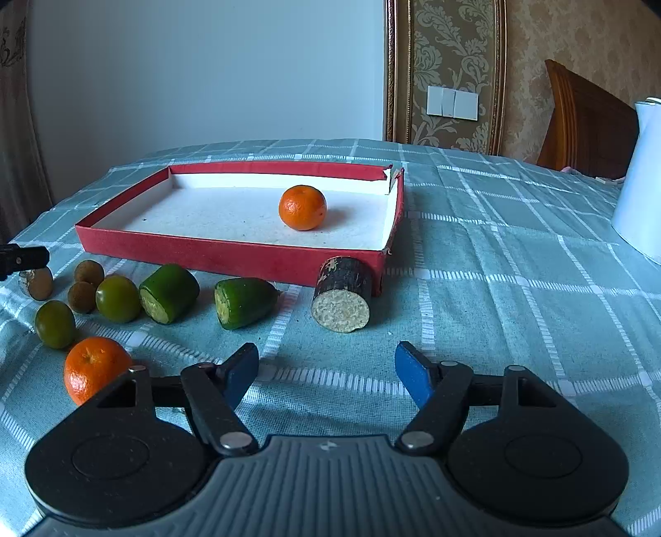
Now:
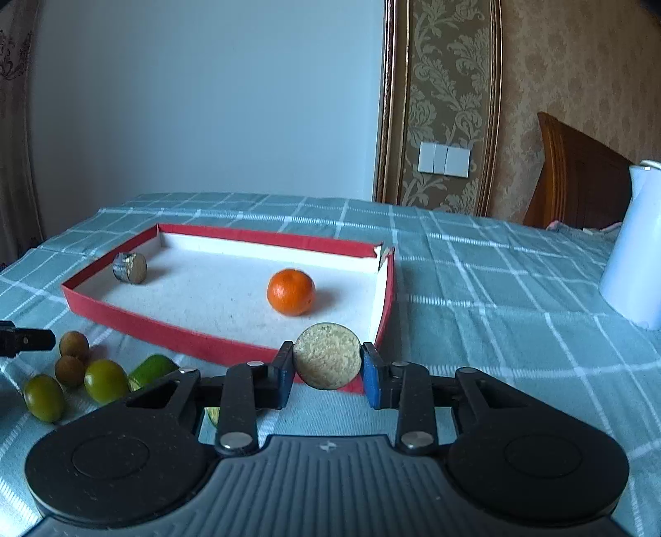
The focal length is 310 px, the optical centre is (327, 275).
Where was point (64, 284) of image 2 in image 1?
[78, 224]
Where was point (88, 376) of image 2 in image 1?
[99, 292]
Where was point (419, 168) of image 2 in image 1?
[428, 111]
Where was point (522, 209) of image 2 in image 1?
[534, 154]
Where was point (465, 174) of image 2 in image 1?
[474, 118]
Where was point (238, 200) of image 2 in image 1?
[248, 146]
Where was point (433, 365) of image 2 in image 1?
[446, 271]
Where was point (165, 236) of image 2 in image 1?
[177, 177]
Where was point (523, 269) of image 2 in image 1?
[534, 198]
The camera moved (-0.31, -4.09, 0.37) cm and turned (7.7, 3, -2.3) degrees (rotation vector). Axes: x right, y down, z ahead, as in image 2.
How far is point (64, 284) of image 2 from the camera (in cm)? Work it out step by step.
Same point in image 1: (78, 224)
Lens distortion: too large to triangulate
Depth by eye: about 23.7 cm
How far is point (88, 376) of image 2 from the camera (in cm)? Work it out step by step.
Same point in image 1: (99, 292)
Lens distortion: too large to triangulate
Depth by eye: about 15.4 cm
